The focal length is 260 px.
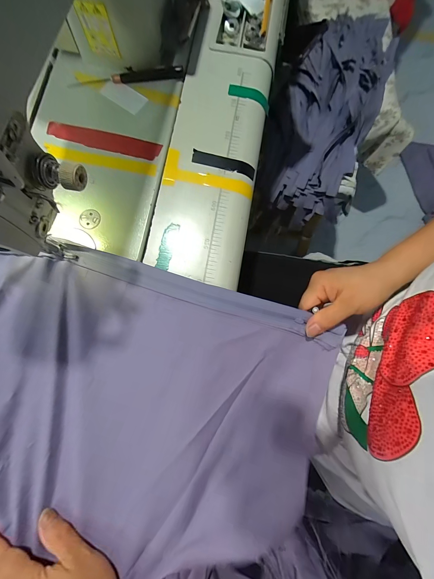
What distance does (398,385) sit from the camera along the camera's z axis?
198 millimetres

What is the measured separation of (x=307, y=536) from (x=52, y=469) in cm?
41.8

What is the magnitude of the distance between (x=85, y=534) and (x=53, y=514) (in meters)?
0.04

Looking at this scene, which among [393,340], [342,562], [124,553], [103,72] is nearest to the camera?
[393,340]

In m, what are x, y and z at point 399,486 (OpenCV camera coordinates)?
(0.124, 0.134, 0.177)

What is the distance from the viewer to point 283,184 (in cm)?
68.2

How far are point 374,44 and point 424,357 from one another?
105.0cm

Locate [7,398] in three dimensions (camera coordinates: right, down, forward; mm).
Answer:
(-216, 112, 267)

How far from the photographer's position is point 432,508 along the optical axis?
15.6 cm

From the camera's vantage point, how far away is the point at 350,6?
0.84 metres

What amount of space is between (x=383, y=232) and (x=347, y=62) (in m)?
0.68

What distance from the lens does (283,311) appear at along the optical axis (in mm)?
298

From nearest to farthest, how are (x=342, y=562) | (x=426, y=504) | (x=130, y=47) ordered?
(x=426, y=504), (x=130, y=47), (x=342, y=562)

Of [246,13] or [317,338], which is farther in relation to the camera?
[246,13]

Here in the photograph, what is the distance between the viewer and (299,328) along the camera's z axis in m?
0.30

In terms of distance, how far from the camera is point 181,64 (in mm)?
351

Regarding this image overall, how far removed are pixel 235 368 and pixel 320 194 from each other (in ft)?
1.88

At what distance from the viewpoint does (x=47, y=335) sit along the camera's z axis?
11.19 inches

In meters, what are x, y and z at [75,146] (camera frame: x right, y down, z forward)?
(-0.180, -0.182, 0.331)

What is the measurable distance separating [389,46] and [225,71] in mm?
812

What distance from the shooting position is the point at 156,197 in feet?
1.04

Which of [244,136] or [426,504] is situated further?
[244,136]
